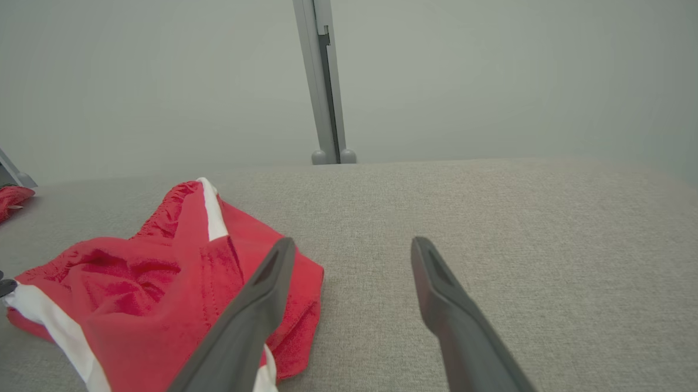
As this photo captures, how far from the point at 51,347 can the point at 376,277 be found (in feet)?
0.823

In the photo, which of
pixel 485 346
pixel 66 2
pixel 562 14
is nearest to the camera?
pixel 485 346

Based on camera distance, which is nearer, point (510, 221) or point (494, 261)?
point (494, 261)

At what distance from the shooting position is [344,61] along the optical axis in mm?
622

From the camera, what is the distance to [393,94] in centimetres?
64.9

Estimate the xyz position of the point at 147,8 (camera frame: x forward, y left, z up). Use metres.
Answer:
(0.597, 0.409, 0.381)

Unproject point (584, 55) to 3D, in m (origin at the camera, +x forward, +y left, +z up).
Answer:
(0.562, -0.453, 0.271)

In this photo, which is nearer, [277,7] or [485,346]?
[485,346]

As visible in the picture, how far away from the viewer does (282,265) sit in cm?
8.8

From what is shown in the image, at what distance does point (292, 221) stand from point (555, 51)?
2.002 feet

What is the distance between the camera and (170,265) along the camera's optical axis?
0.720 ft

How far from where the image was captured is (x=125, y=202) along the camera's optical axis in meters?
0.376

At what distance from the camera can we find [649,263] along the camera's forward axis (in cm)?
21.4

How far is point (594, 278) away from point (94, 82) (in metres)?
0.991

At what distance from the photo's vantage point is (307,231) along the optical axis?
28.0cm

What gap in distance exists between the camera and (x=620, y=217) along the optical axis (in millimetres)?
262

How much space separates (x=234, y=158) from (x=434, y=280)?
2.577ft
